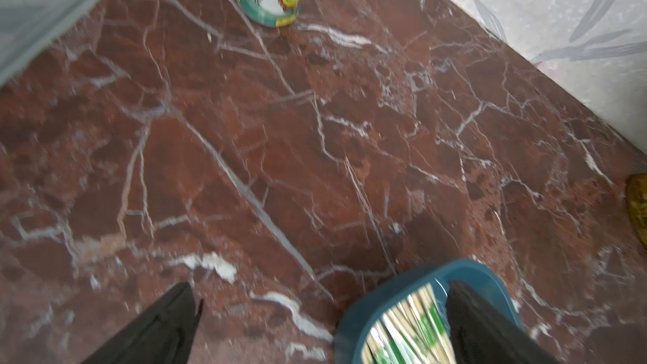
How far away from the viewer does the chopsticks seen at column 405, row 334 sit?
0.244 m.
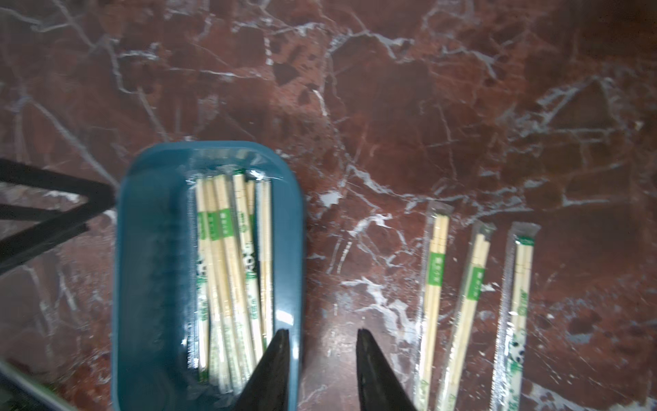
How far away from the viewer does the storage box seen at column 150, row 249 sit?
0.227 m.
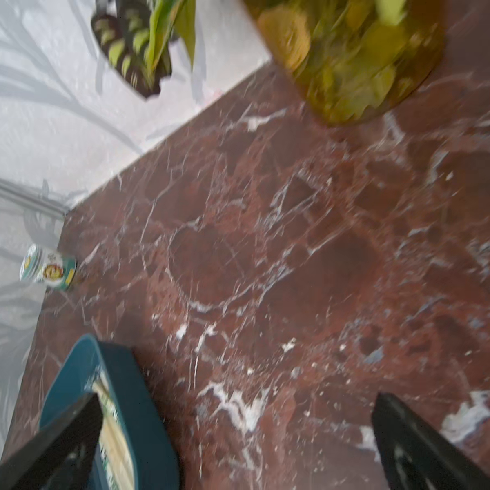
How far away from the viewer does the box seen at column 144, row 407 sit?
0.323 m.
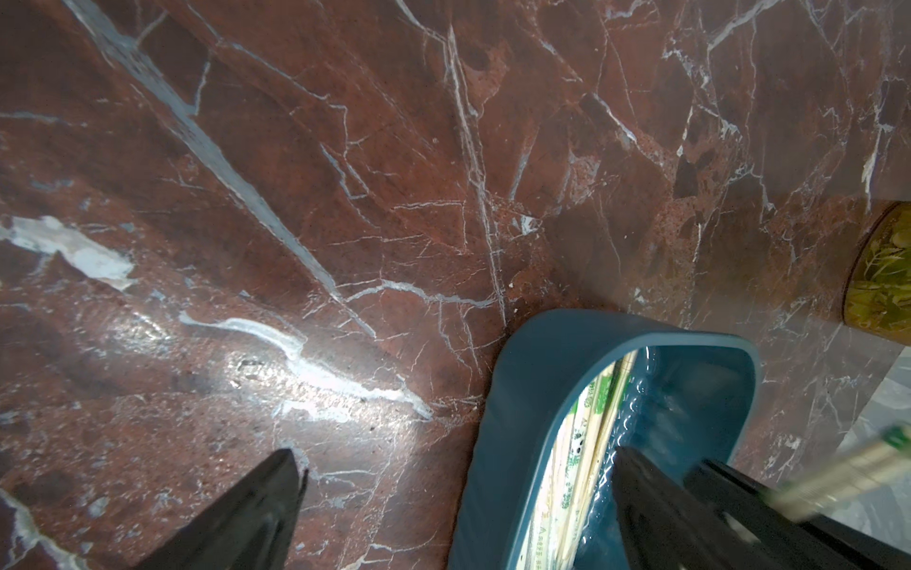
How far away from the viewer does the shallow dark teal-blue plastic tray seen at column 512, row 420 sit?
0.159 m.
